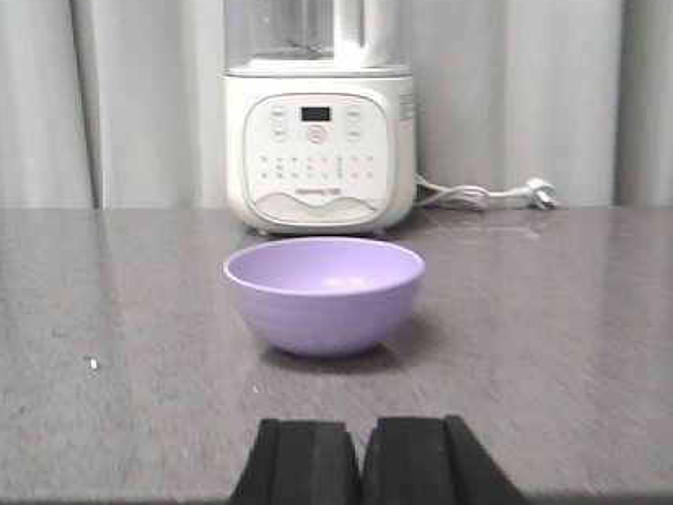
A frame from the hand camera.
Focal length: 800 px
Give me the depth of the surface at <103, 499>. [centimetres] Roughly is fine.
38 centimetres from the camera.

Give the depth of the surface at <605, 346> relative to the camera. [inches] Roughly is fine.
Estimated at 22 inches.

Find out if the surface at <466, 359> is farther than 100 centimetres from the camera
no

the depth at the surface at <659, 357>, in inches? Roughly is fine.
Depth: 21 inches.

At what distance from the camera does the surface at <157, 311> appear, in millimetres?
632 millimetres, roughly.

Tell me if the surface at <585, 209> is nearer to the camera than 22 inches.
no

